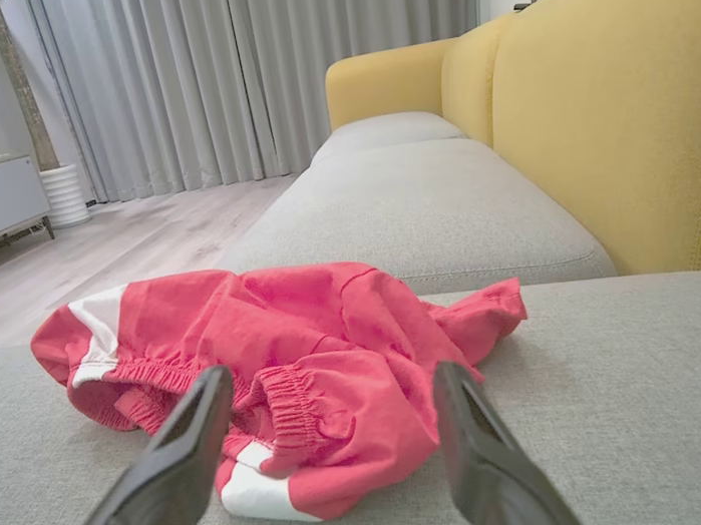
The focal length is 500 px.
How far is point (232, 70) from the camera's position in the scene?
3.596 m

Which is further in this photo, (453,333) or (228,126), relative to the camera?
(228,126)

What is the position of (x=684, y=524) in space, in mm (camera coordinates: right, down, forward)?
(134, 104, 187)

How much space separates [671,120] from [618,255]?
0.181m

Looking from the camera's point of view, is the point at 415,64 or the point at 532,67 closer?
the point at 532,67

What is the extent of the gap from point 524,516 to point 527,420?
20.6 cm

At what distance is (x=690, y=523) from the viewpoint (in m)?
0.188

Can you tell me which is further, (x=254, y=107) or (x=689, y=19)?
(x=254, y=107)

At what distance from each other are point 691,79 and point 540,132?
0.525 m

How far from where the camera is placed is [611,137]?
0.717 m

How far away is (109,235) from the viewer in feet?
9.018

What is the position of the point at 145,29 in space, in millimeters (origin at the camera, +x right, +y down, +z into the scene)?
(-1396, -1574, 3543)

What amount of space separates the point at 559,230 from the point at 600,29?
0.324 metres

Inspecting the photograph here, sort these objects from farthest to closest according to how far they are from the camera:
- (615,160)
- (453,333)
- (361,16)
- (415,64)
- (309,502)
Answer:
(361,16)
(415,64)
(615,160)
(453,333)
(309,502)

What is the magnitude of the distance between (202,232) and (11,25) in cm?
224.2

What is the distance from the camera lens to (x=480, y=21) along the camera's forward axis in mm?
3286

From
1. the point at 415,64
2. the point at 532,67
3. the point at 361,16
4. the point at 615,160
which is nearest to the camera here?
the point at 615,160

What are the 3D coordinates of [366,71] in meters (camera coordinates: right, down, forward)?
(0.079, -0.991, 2.787)

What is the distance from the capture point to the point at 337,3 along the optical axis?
344.8cm

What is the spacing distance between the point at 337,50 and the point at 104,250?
81.47 inches

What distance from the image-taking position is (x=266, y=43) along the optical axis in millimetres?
3538

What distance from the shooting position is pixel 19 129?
3.217 metres

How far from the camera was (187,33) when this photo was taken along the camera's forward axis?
11.624ft
